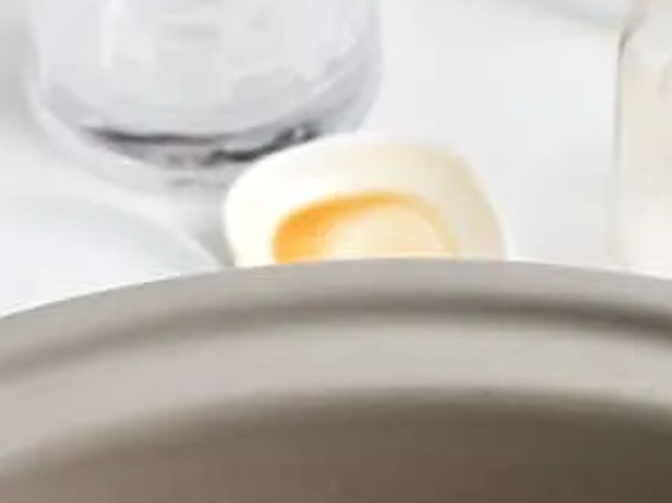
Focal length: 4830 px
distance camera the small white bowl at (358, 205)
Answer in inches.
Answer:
46.3
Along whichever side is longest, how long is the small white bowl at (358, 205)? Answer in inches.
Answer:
2.6
